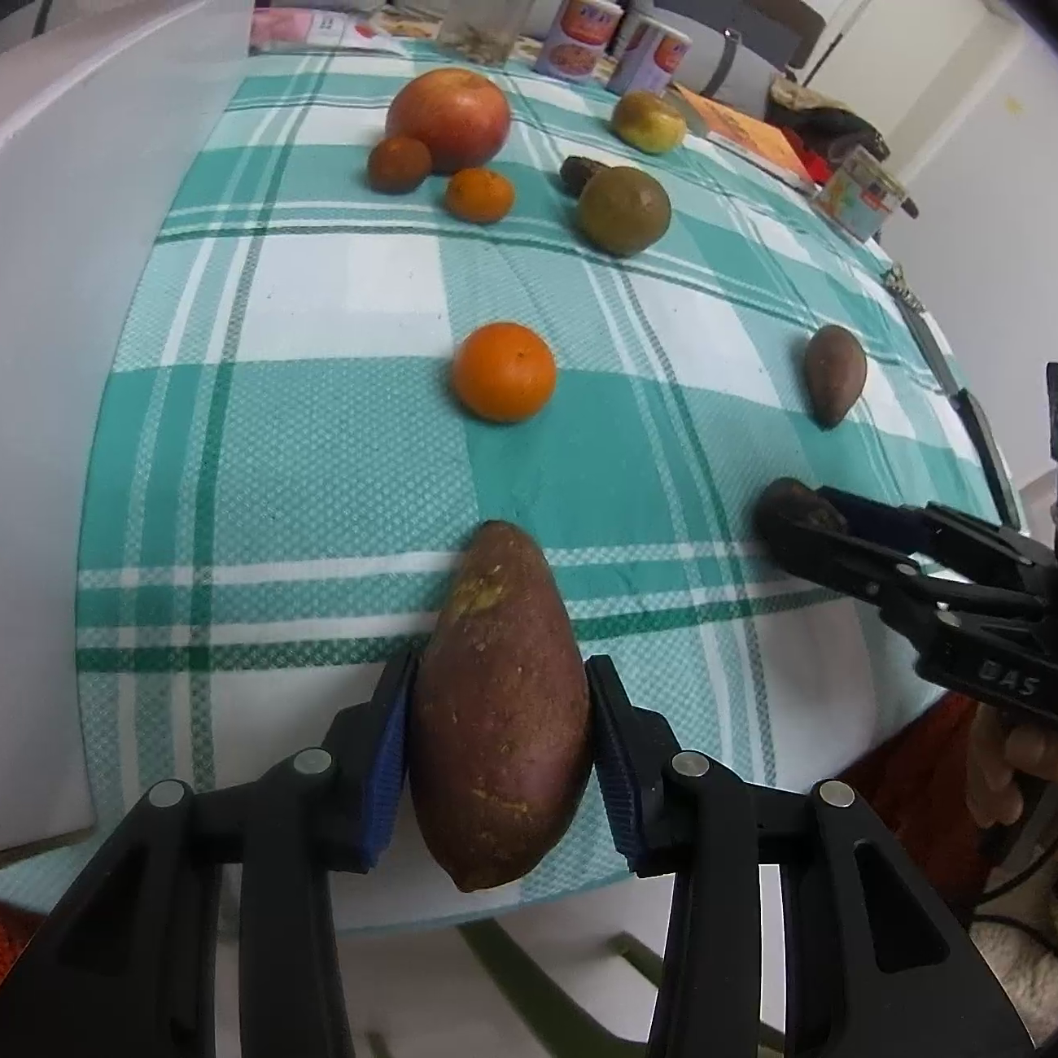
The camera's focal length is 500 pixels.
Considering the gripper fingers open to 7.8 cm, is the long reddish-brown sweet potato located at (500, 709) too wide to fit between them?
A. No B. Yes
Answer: A
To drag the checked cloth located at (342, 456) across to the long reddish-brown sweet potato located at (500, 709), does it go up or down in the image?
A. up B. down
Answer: B
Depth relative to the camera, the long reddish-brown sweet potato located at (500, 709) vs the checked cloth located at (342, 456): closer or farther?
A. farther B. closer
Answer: B
